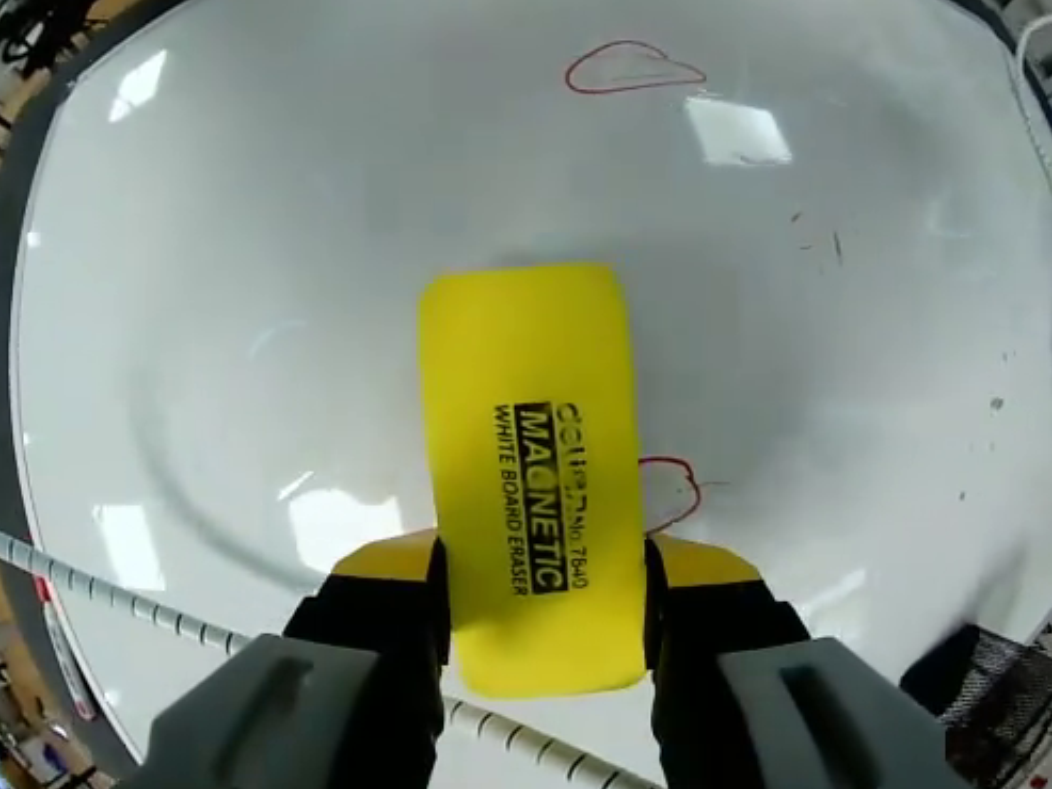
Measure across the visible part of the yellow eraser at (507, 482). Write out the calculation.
Physical size ≈ 4.5 cm
Opposite edges: (435, 488), (637, 474)
Size in the image = √((637 − 435)² + (488 − 474)²) = 202 px
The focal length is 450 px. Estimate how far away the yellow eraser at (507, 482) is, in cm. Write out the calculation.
Depth = focal length × physical size ÷ size in the image = 450 × 4.5 ÷ 202 = 10.0 cm
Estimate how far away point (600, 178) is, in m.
0.146
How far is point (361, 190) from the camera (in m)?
0.142
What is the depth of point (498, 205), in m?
0.143
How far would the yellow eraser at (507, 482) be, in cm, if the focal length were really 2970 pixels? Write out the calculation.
Depth = focal length × physical size ÷ size in the image = 2970 × 4.5 ÷ 202 = 66.2 cm
